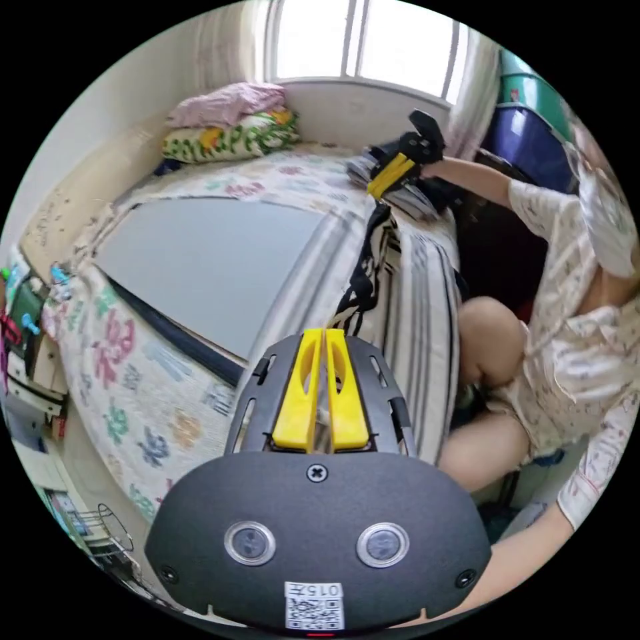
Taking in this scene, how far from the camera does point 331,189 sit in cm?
71.8

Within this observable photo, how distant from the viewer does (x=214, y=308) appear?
1.361ft

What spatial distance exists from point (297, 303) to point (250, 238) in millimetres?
291

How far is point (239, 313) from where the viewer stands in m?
0.413

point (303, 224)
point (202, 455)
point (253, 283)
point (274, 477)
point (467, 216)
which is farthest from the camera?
point (467, 216)

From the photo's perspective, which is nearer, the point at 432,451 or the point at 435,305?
the point at 432,451

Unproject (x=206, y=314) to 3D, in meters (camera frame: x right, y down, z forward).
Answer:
(-0.291, -0.029, 0.408)

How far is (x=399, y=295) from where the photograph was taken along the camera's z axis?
0.457 m

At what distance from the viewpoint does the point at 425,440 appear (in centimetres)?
31.5

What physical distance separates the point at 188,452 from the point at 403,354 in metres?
0.531

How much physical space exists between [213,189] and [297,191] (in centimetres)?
48.9

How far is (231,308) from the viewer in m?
0.416

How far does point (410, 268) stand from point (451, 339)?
0.778 ft

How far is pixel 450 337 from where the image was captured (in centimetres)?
40.9

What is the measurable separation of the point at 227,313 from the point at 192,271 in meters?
0.214

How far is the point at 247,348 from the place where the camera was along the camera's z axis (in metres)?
0.380

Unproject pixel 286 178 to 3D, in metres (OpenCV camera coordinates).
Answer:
(-0.194, -0.758, 0.772)

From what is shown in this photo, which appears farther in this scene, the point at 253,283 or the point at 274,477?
the point at 253,283

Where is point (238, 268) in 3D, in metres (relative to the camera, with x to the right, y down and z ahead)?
(-0.235, -0.158, 0.467)

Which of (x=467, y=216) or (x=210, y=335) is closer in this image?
(x=210, y=335)

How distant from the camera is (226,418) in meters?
0.329

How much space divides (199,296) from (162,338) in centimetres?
15.6

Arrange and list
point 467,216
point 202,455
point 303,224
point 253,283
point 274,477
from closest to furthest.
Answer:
point 274,477
point 202,455
point 253,283
point 303,224
point 467,216
